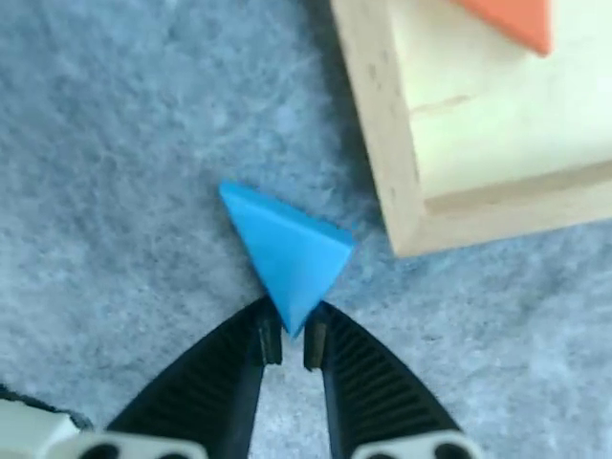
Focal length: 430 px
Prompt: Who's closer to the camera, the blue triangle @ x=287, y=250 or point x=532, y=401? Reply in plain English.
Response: It looks like the blue triangle @ x=287, y=250 is nearer.

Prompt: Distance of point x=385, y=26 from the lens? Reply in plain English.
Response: It's about 3.0 inches away.

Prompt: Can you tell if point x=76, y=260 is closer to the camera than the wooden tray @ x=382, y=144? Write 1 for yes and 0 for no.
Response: 0

